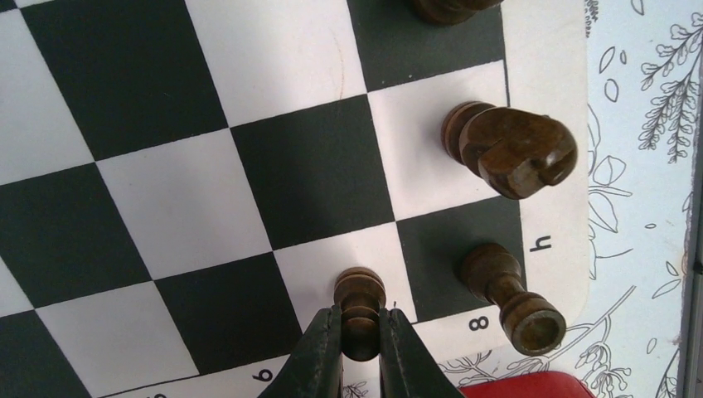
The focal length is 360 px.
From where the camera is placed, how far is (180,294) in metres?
0.108

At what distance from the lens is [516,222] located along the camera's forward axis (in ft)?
0.355

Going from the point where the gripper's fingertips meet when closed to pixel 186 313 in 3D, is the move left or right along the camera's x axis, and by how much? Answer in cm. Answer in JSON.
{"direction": "left", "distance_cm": 5.4}

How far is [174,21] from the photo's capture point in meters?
0.085

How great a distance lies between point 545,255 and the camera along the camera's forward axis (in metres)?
0.113

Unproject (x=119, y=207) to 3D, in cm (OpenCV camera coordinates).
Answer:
(-6.5, 0.3, 9.9)

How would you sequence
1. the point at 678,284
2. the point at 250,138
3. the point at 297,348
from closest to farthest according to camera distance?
1. the point at 297,348
2. the point at 250,138
3. the point at 678,284

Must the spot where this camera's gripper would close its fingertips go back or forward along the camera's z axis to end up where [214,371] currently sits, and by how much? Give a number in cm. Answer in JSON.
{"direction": "forward", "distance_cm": 2.3}

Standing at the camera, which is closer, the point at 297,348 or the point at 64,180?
the point at 297,348

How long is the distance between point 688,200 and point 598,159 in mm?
35

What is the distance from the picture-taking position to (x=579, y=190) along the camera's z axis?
0.347 feet

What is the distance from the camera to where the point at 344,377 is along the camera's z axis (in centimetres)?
12.4

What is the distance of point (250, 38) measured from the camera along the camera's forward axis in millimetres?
87

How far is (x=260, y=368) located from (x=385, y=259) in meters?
0.057

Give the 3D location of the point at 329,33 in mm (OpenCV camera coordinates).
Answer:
(-6, -40, 88)

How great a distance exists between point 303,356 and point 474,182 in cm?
6.7

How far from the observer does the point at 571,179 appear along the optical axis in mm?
104

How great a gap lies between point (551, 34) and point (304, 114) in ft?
0.218

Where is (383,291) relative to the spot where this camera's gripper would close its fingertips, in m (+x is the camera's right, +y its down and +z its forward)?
(0.007, -0.006, 0.014)

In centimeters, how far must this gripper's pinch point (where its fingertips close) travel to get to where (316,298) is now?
2.2

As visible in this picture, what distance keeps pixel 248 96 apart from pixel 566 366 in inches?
5.60

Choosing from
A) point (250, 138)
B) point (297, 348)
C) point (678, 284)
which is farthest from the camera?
point (678, 284)

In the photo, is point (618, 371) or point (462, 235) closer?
point (462, 235)

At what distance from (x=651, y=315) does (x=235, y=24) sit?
0.162 m

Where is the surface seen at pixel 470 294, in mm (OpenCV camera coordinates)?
(38, 31, 115)

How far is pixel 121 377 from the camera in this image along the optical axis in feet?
0.384

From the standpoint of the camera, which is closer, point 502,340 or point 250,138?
point 250,138
